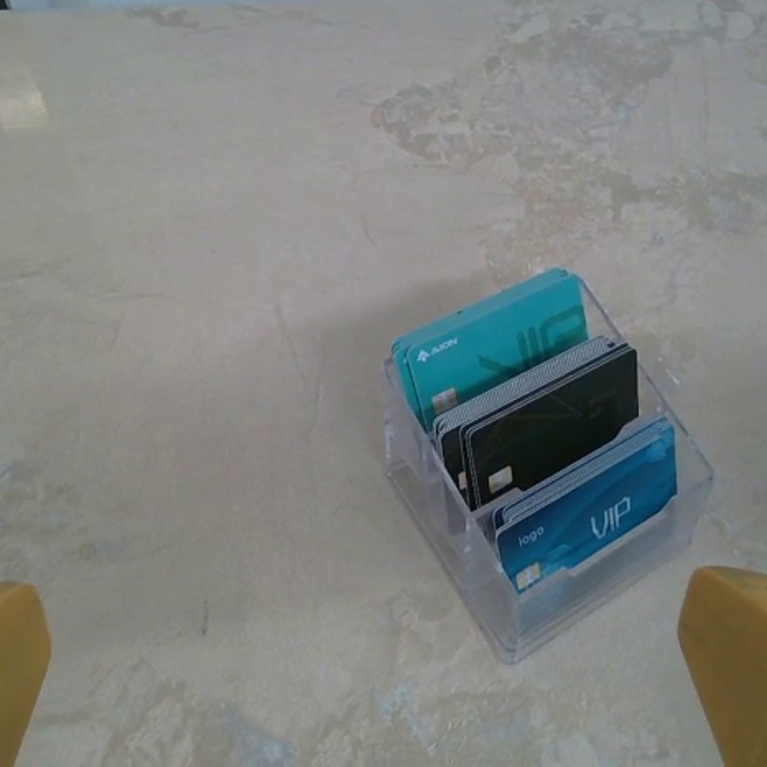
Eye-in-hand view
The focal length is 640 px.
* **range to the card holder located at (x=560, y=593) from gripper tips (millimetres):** 177
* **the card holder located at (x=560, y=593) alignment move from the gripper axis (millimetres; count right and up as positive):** (78, -112)
